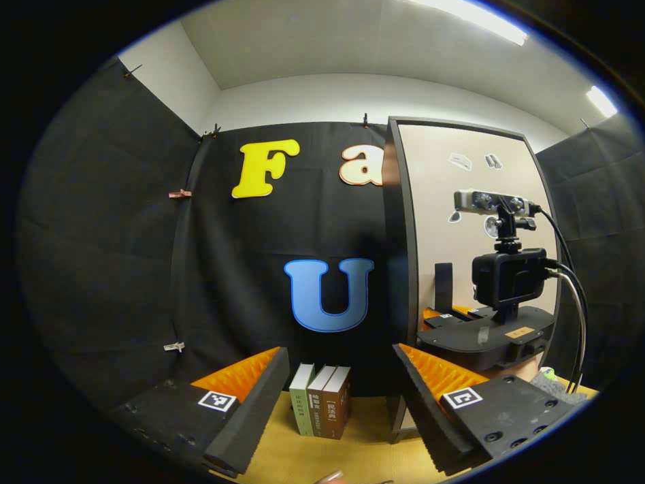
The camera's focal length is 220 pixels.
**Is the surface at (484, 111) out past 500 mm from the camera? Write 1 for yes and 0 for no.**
1

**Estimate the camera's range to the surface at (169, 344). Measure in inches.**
It's about 22.4 in away.

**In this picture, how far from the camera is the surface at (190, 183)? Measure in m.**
It's roughly 0.765 m from the lens.

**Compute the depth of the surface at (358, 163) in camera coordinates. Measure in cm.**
It's about 81.4 cm away.

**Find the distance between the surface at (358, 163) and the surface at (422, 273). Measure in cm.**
approx 64.4 cm

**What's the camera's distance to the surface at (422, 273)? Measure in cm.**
It's about 32.8 cm away.

